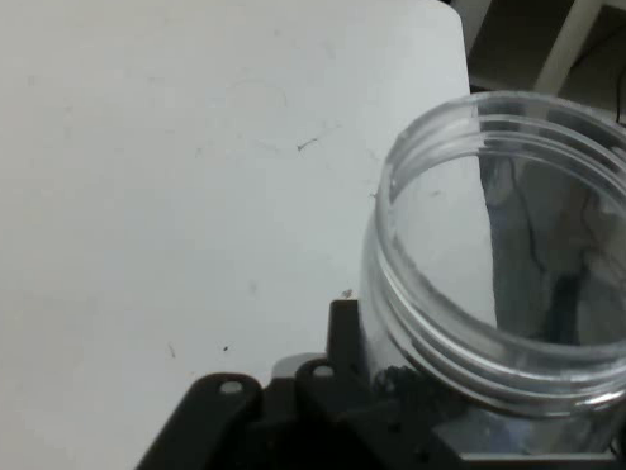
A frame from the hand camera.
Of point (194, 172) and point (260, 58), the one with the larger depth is point (260, 58).
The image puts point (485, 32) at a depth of 54.5 inches.
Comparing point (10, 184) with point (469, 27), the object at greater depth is point (469, 27).
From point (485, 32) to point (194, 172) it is 38.6 inches.
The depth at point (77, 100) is 22.5 inches.
